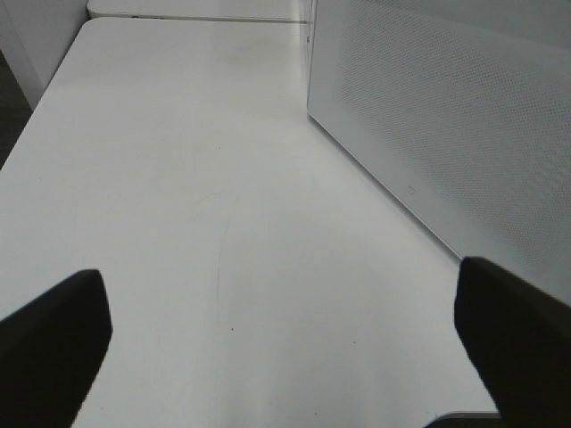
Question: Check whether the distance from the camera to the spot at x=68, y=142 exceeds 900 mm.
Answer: No

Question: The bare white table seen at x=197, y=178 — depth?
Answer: It's about 487 mm away.

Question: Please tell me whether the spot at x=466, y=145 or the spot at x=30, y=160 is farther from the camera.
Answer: Farther: the spot at x=30, y=160

